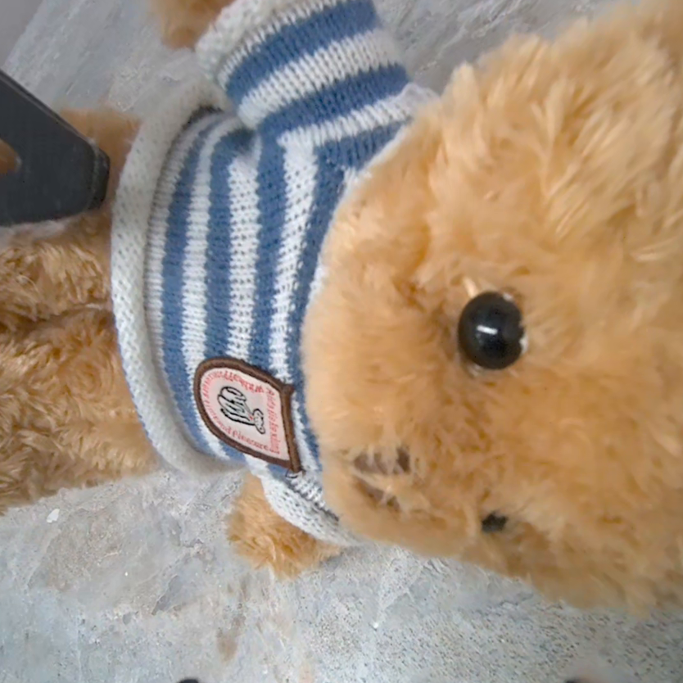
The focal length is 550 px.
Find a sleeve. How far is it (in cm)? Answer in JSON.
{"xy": [299, 54], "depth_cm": 10.3}
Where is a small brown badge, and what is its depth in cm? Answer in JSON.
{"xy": [245, 402], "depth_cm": 11.7}
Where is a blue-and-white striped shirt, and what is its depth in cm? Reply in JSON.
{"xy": [261, 160], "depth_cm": 11.0}
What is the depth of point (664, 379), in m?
0.08
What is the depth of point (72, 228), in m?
0.13
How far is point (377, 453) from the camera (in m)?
0.09
